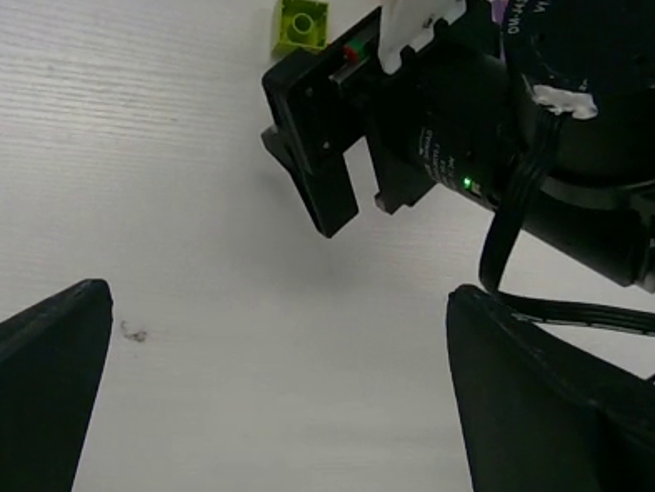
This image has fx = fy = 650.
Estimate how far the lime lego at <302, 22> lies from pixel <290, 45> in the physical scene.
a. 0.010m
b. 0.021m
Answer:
b
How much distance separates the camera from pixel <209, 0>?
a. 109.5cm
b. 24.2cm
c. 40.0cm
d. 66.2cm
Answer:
c
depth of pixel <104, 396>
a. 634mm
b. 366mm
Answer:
b
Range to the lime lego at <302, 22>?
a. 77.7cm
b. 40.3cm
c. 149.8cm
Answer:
b
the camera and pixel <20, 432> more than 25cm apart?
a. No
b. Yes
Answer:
a
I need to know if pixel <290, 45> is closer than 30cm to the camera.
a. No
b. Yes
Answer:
a
